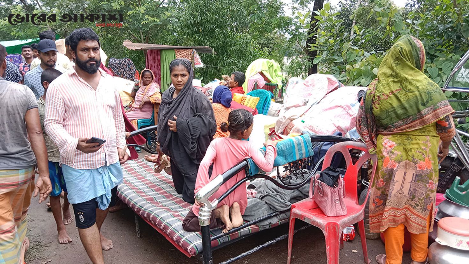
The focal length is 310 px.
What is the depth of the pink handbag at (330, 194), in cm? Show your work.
Edges: (339, 175), (339, 216)
Real size ~ 30.4 cm
Size in pixels = 216 - 175 = 41 px
Depth = focal length * real size / size in pixels = 310 * 30.4 / 41 = 229.9 cm
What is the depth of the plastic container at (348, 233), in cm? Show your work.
Edges: (350, 225), (350, 241)
Real size ~ 15.4 cm
Size in pixels = 241 - 225 = 16 px
Depth = focal length * real size / size in pixels = 310 * 15.4 / 16 = 298.4 cm
